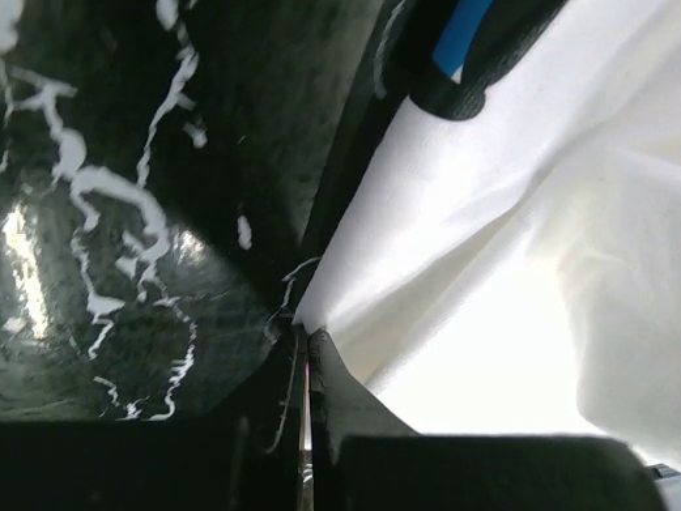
I'd like the distance from the camera to the spot at pixel (120, 275). Report lengths in mm. Reply in plain English. Estimated at 113 millimetres.
Figure out the depth difference between the spot at pixel (612, 199) and the closer spot at pixel (259, 175)
Report lengths in mm. Reply in plain English. About 30 millimetres.
Say which is nearer to the lens: the spot at pixel (371, 148) or the spot at pixel (388, 362). Reply in plain English. I'd say the spot at pixel (371, 148).
How far into the scene is the spot at pixel (471, 245), counting from the camera (mm)? Reply in plain English. Roughly 135 millimetres from the viewpoint.
